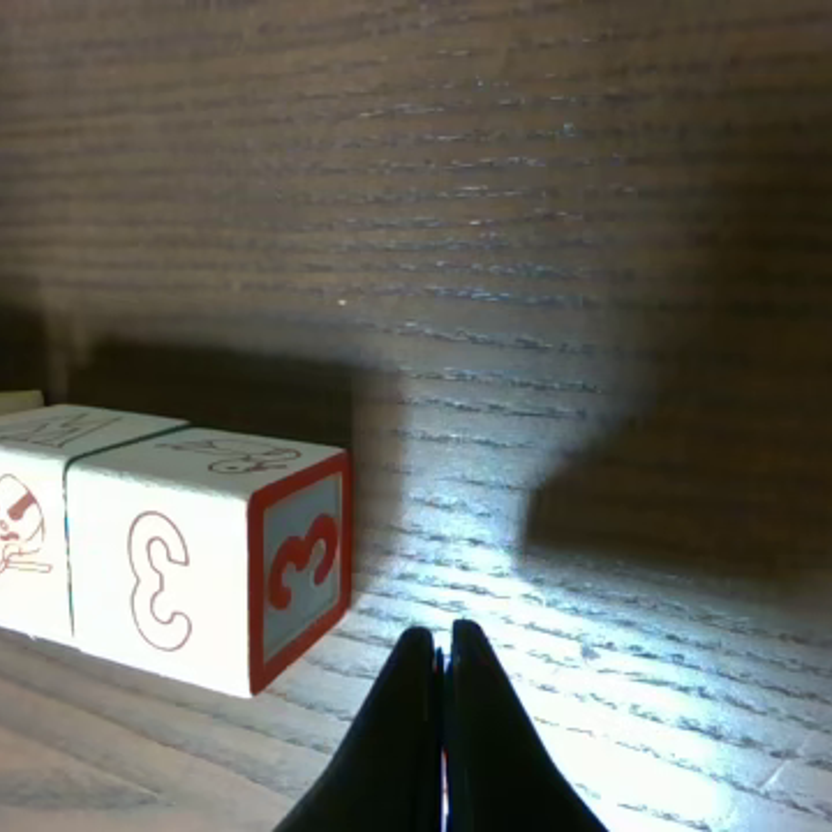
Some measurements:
Seen from the camera, the block located at [211, 521] lies at a depth of 9.3 centimetres.
To grasp the block located at [211, 521], the gripper must open about 3.9 centimetres.
